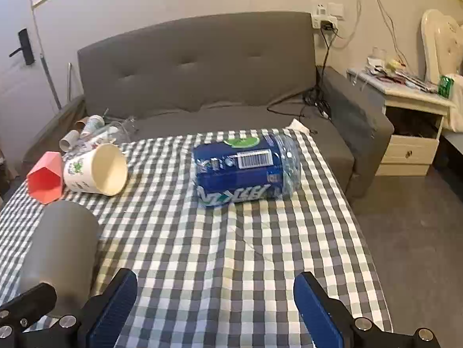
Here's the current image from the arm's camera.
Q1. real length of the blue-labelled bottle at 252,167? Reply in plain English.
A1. around 10.8 cm

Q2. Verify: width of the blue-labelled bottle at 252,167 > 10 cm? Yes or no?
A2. no

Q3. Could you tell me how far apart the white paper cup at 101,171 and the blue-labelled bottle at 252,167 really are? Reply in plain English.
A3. I'd say 20.0 cm.

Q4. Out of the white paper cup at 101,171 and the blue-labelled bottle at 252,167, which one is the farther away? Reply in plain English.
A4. the white paper cup

